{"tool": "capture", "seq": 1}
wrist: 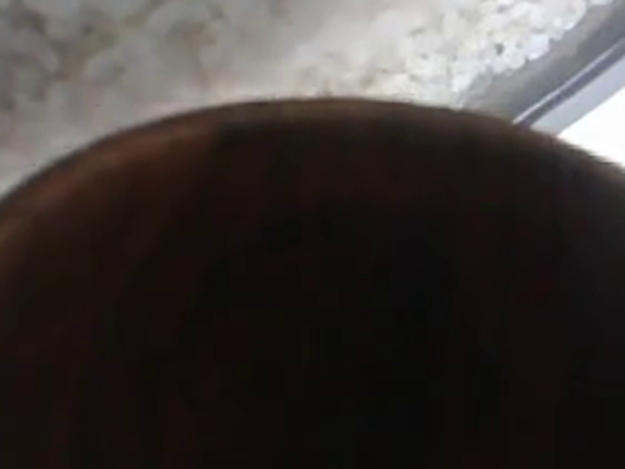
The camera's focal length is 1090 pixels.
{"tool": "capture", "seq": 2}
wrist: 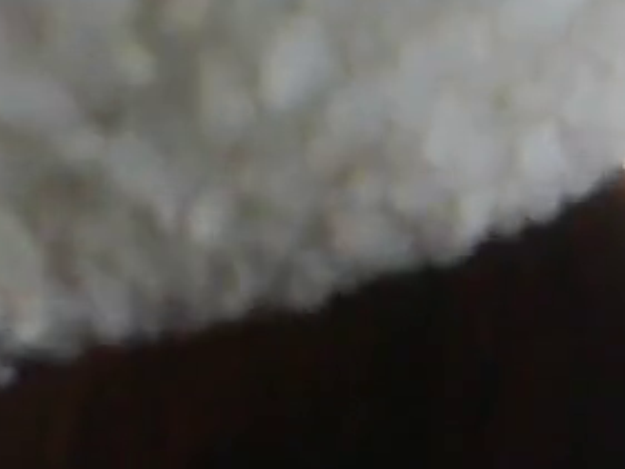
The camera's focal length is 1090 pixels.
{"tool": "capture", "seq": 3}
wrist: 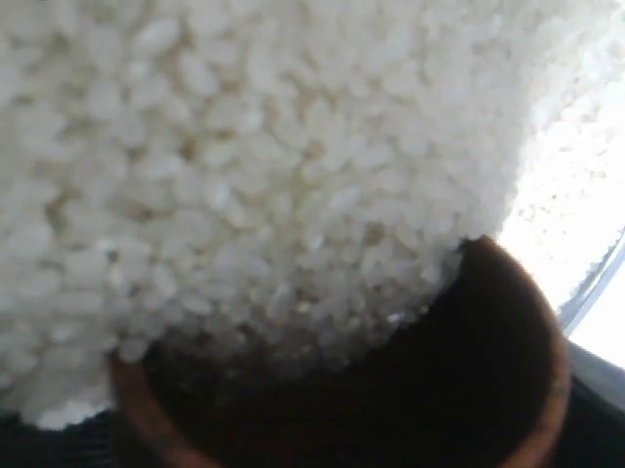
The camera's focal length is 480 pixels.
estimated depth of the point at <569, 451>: 8 centimeters
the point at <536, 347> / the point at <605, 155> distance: 7 centimeters
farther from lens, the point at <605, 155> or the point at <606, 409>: the point at <605, 155>
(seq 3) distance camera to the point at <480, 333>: 10 centimeters
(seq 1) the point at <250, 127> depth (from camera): 10 centimeters
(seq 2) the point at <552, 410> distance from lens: 12 centimeters
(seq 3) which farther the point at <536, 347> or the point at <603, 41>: the point at <603, 41>
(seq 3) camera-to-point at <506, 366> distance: 9 centimeters
